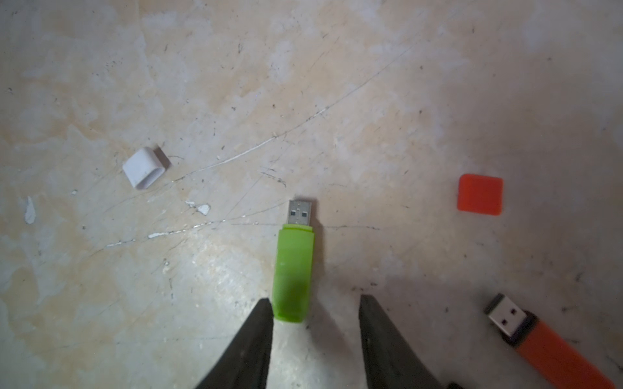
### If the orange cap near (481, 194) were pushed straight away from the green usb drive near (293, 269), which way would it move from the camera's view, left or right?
right

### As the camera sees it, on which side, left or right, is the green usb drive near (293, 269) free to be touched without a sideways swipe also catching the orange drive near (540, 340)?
left

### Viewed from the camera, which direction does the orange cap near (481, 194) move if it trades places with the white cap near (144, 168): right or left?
left

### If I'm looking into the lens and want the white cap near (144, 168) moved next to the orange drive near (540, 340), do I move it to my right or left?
left

